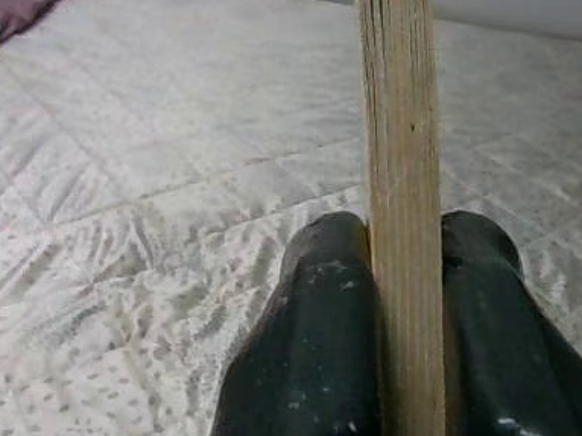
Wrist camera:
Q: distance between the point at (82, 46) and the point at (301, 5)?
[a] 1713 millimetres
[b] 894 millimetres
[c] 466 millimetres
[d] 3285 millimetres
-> c
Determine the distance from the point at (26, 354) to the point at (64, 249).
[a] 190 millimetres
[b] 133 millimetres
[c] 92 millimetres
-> b
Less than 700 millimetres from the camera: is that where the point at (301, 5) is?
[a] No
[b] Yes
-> a
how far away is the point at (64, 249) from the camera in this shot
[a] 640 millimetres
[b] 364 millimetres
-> a
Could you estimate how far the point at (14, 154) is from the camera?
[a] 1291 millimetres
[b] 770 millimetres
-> b
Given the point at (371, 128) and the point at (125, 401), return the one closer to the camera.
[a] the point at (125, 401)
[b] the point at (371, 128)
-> b
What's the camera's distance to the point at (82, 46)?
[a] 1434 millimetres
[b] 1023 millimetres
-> b
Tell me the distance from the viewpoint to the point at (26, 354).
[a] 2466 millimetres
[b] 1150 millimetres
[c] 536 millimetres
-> c
